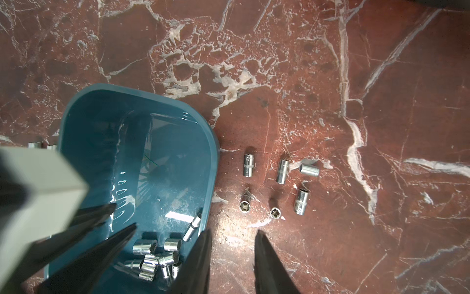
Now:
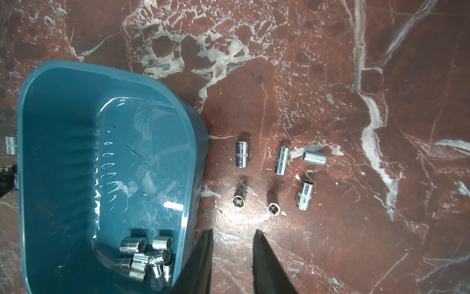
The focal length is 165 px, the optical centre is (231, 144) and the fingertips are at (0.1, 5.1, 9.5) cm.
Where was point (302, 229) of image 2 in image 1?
[299, 232]
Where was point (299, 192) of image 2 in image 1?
[297, 199]
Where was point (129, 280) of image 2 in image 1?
[138, 281]
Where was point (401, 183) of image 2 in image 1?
[379, 192]
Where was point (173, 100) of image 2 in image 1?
[200, 120]
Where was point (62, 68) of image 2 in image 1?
[105, 90]
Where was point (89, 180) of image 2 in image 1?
[107, 185]
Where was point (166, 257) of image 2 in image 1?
[175, 258]
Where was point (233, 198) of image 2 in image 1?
[240, 203]
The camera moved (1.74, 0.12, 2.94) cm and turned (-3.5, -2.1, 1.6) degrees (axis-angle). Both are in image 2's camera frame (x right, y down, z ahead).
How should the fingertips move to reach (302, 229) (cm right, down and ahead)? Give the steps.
In image 1: (299, 232)
Lens distortion: small, but non-square pixels can throw off triangulation
Depth by eye ≈ 17.6 cm
Right of the camera ≈ 7.6 cm
Down from the camera ≈ 8.4 cm
Offset = (right, down, depth) − fingertips = (7.6, 8.4, 17.6) − (0.1, 5.1, 9.5) = (7.5, 3.3, 8.1) cm
Between the fingers? no
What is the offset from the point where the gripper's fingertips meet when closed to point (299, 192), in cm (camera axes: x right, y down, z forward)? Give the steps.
In image 1: (297, 199)
Lens distortion: small
With the camera's turn undone = (297, 199) rotated by (3.5, 2.1, -1.6) degrees = (304, 187)
Disparity in x = 304 − 299 = 5 px, too small to triangulate
Depth by eye ≈ 16.3 cm
Right of the camera ≈ 6.8 cm
Down from the camera ≈ 4.4 cm
Offset = (right, down, depth) − fingertips = (6.8, 4.4, 16.3) − (0.1, 5.1, 9.5) = (6.7, -0.7, 6.8) cm
Between the fingers? no
